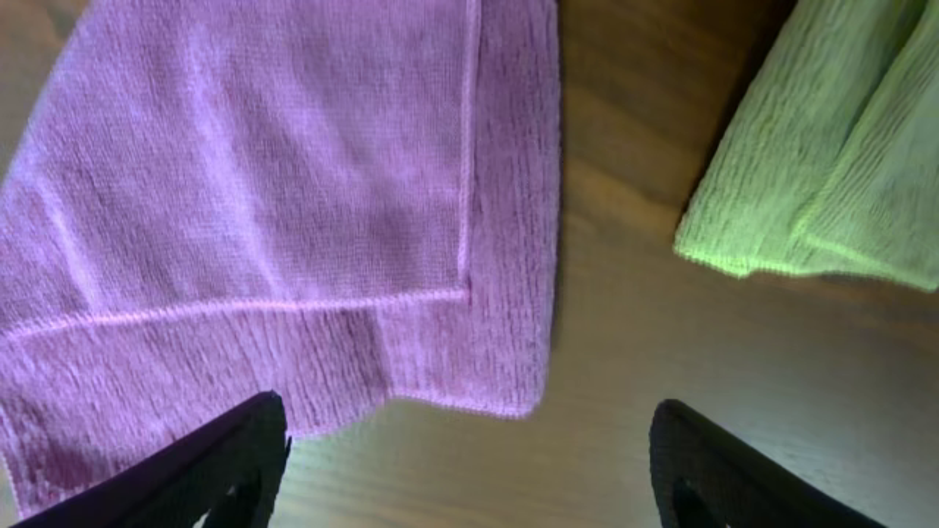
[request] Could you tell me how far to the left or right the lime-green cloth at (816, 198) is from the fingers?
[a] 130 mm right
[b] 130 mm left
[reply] a
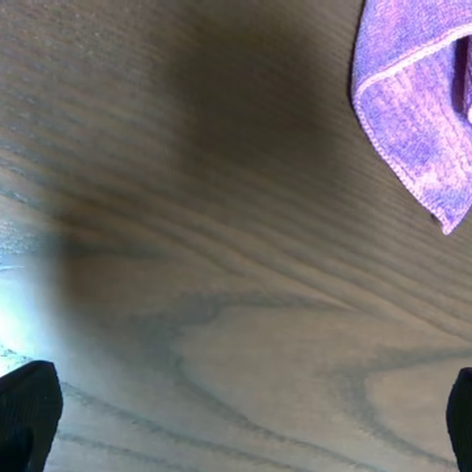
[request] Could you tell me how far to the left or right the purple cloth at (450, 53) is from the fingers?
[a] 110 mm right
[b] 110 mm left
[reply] a
